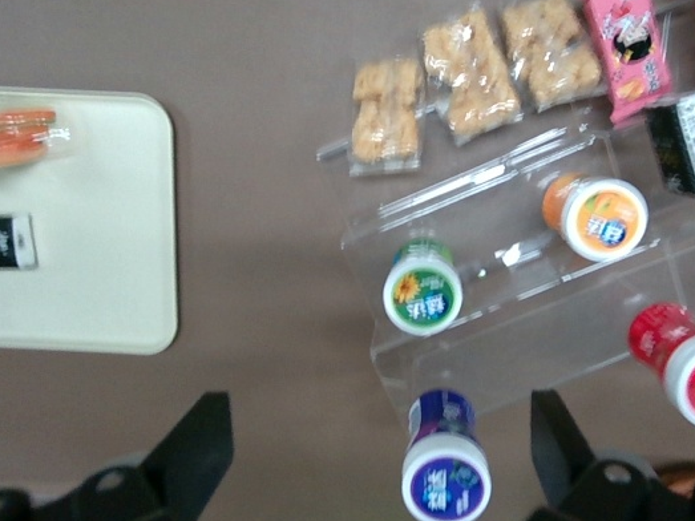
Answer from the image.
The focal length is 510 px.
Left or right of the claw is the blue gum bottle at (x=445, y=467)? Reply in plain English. Compared with the jaws, the blue gum bottle at (x=445, y=467) is off to the right.
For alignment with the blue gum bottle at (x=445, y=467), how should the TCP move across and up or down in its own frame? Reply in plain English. To line the gripper up with the blue gum bottle at (x=445, y=467) in its own frame, it should move 2.6 centimeters to the right and 11.8 centimeters down.
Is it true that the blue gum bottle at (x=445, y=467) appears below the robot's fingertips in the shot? Yes.
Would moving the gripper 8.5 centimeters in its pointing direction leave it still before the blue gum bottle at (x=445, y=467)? Yes.
